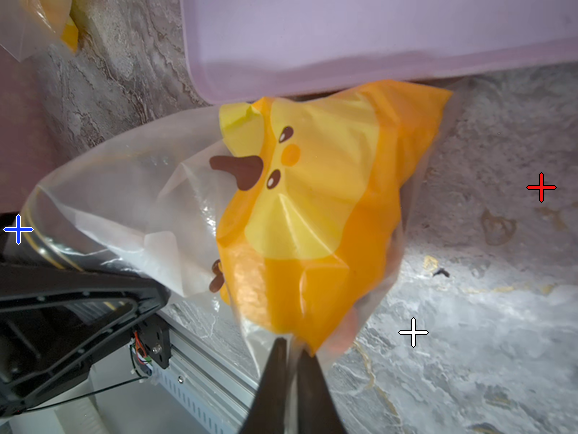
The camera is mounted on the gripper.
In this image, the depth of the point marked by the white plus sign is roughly 149 millimeters.
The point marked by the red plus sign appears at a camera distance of 104 millimeters.
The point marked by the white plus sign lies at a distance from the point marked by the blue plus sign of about 218 millimeters.
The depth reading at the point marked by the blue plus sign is 118 millimeters.
